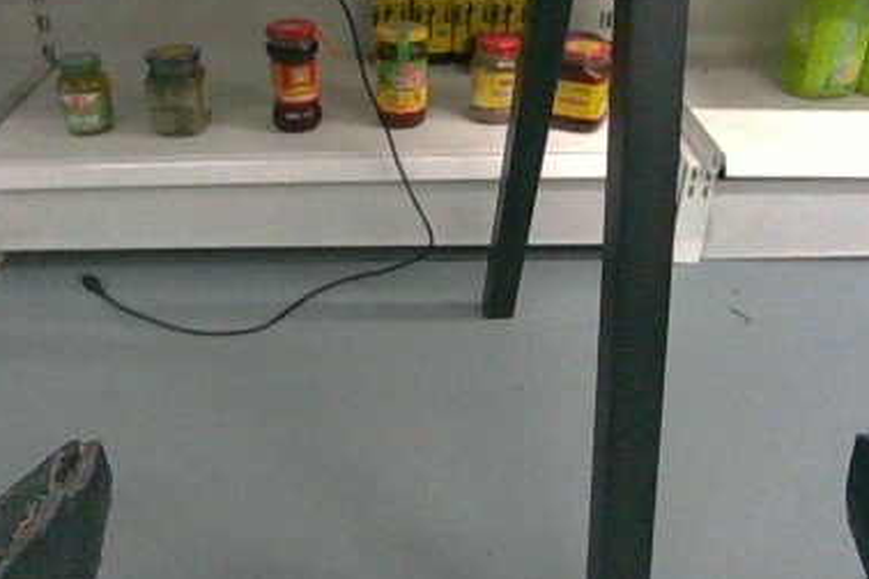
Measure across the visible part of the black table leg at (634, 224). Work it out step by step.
Physical size ≈ 4.2 cm
Edges: (606, 223), (675, 227)
Apparent size = √((675 − 606)² + (227 − 223)²) = 69 px
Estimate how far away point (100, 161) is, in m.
1.154
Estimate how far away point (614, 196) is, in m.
0.584
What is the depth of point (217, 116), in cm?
126.8
